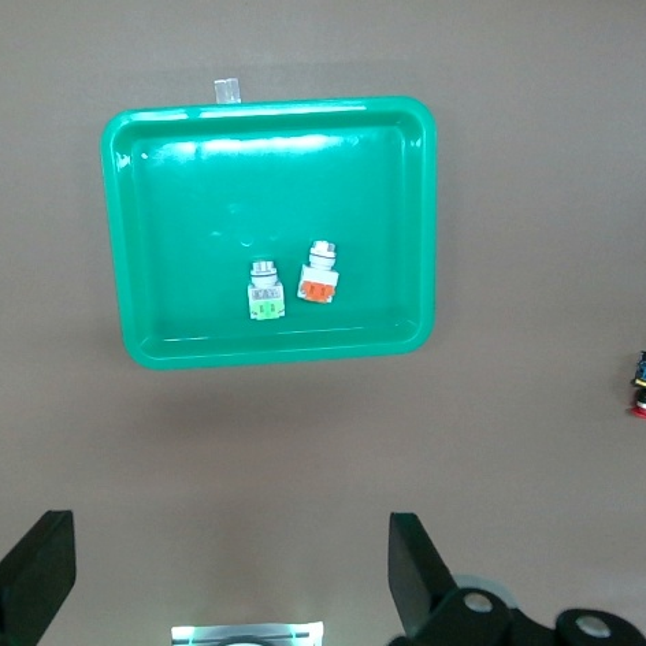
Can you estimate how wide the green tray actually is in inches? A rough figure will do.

Approximately 13 in.

